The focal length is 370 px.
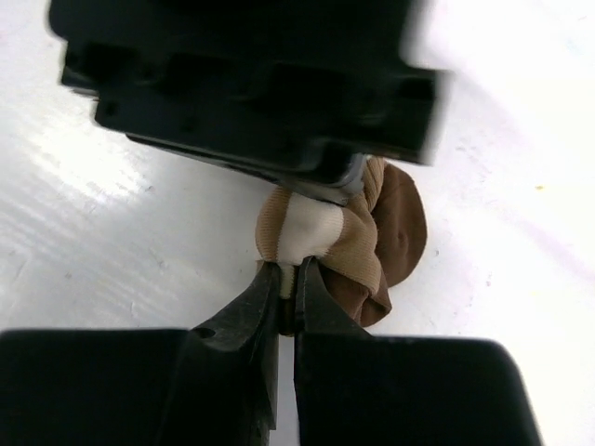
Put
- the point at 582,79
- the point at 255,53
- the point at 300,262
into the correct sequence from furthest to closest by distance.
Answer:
the point at 582,79 → the point at 300,262 → the point at 255,53

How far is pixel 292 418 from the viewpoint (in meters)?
0.07

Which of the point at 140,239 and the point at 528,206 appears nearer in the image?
the point at 140,239

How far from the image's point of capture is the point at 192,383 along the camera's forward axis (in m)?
0.04

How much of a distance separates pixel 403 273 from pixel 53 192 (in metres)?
0.16

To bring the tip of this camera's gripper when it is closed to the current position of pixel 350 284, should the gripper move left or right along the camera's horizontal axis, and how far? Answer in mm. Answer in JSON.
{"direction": "right", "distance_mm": 22}

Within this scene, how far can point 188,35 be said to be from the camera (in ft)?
0.21

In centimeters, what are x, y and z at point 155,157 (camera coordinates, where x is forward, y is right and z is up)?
(16.5, -6.8, 2.9)

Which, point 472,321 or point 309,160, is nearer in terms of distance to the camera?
point 309,160

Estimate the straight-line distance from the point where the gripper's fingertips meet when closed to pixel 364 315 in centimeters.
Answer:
3.8

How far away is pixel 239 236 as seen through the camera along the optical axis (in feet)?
0.56

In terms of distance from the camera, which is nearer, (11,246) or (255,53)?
(255,53)

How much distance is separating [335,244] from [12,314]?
0.416 feet

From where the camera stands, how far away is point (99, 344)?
0.110 ft

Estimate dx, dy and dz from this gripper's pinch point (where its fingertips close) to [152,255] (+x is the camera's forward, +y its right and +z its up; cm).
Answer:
(0.8, -6.1, 0.4)

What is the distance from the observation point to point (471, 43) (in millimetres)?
236

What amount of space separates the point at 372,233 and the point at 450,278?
8.1cm

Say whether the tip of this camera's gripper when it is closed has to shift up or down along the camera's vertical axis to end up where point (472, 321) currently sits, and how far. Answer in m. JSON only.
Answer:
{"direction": "down", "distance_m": 0.036}

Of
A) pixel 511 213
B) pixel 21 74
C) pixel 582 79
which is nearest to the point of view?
pixel 21 74

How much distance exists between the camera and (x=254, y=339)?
0.07m

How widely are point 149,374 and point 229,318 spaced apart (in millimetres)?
54

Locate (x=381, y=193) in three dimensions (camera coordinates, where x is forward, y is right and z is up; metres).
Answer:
(0.172, 0.036, 0.013)

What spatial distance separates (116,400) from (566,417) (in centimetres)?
25.6

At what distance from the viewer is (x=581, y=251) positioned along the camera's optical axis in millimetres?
230

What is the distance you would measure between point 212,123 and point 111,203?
0.11 meters

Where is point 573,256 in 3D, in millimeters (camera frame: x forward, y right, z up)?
(227, 168, -22)

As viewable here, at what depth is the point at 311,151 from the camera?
0.213 feet
